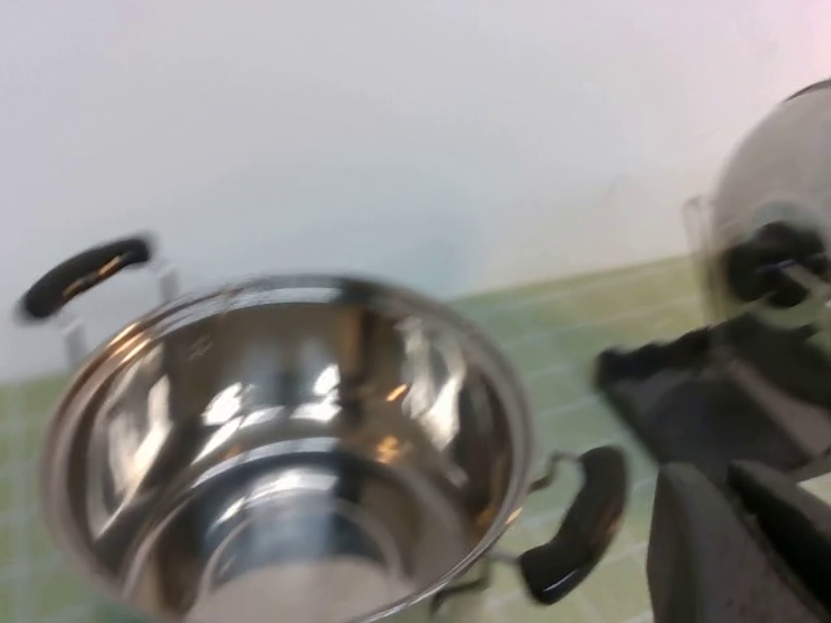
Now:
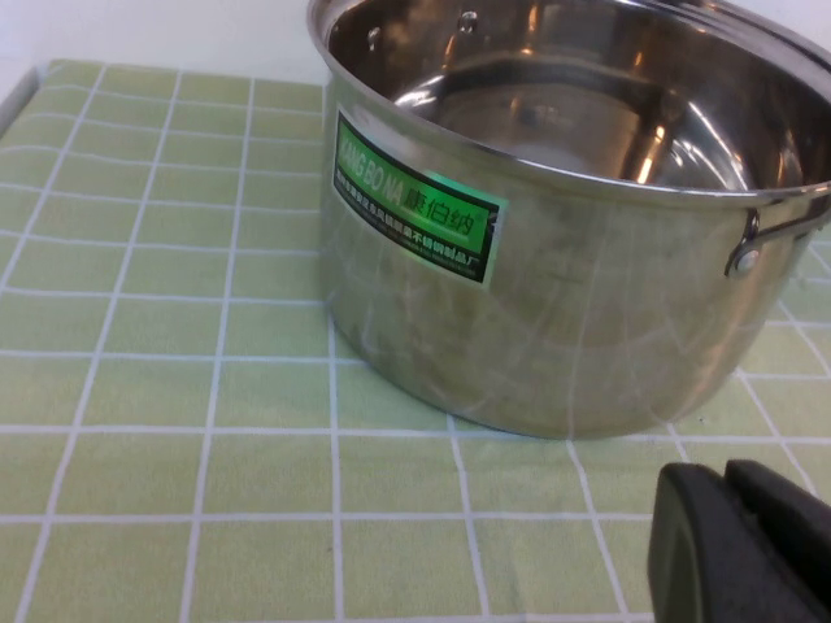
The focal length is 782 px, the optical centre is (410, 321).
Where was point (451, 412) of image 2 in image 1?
out of view
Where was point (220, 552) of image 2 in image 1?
out of view
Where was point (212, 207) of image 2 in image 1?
out of view
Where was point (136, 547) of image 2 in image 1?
out of view
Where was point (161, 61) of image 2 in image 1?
out of view
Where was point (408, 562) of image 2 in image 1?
out of view
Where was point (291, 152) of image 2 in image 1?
hidden
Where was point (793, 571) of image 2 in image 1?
on the gripper
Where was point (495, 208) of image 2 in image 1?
out of view
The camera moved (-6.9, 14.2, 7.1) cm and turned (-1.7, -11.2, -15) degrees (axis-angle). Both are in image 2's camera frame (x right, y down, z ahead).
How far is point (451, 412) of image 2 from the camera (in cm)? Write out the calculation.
Match in image 1: out of view, so can't triangulate
Depth ≈ 33.9 cm
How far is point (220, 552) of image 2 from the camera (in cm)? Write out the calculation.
Match in image 1: out of view, so can't triangulate
Depth ≈ 27.7 cm
